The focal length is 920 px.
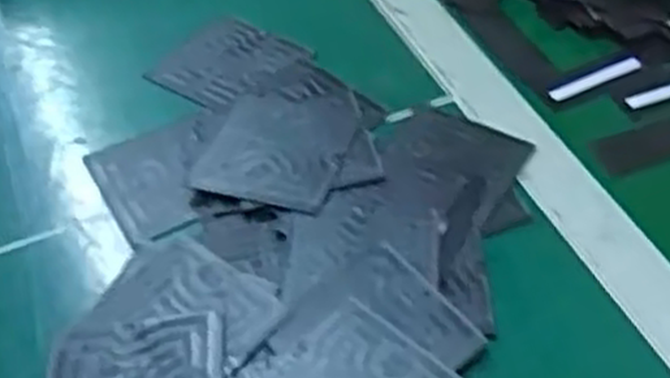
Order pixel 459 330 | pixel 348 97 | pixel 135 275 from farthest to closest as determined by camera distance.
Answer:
pixel 348 97 → pixel 135 275 → pixel 459 330

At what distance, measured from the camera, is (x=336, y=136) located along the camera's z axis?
0.535 m

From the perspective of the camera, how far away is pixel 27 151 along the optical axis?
22.35 inches

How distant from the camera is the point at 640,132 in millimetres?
559

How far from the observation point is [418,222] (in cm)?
49.2

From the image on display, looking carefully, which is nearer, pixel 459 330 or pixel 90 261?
pixel 459 330

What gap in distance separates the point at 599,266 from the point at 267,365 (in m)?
0.177

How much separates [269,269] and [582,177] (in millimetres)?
191

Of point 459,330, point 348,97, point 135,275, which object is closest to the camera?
point 459,330

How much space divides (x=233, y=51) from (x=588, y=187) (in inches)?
9.55

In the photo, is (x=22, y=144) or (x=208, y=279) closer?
(x=208, y=279)

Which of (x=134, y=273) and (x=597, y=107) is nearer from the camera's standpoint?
(x=134, y=273)

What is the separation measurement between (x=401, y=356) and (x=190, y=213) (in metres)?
0.150

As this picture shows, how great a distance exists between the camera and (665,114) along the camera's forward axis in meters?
0.567

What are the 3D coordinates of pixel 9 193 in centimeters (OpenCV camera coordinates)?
(-18.0, 0.2, 54.3)

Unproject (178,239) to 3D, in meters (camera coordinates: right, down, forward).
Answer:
(-0.081, 0.026, 0.501)

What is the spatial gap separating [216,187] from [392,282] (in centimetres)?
11.6

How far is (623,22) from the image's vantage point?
0.614m

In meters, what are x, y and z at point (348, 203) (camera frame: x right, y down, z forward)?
(0.008, 0.008, 0.502)

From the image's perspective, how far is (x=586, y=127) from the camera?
0.564 metres

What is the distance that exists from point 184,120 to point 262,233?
0.107 m

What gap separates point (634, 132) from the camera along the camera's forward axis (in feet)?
1.839

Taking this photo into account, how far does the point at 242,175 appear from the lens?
51.9 centimetres
